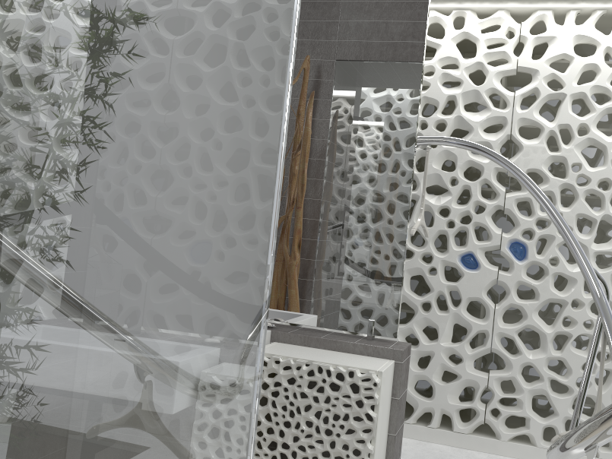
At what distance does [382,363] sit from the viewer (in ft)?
7.98

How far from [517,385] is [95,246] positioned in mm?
4489

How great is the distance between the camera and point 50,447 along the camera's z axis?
592 mm

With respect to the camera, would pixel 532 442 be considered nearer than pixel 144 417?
No

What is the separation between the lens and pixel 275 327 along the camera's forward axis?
2.76 metres

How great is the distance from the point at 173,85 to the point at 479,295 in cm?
427

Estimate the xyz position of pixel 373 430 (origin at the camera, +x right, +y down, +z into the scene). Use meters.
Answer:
(0.23, 0.67, 2.27)

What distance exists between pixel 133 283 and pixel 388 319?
80.8 inches

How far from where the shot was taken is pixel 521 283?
15.3 ft

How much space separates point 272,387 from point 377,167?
0.95m

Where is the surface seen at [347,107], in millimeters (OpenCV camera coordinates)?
(171, -498, 2733)

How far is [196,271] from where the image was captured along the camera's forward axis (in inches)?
32.4

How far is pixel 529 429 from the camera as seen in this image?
4612 millimetres

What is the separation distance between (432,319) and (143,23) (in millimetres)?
4381

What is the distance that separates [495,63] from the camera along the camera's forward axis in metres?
5.01

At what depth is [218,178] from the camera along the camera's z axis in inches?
33.7

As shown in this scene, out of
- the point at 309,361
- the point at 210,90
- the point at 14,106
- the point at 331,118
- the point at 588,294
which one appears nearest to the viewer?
the point at 14,106

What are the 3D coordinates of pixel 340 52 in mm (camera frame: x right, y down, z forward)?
(141, -727, 2750)

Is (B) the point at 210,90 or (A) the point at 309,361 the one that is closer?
(B) the point at 210,90

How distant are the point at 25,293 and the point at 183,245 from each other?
0.26 m

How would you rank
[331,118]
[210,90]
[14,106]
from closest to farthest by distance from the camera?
[14,106], [210,90], [331,118]

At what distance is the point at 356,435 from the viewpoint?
2.29 meters

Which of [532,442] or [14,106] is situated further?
[532,442]
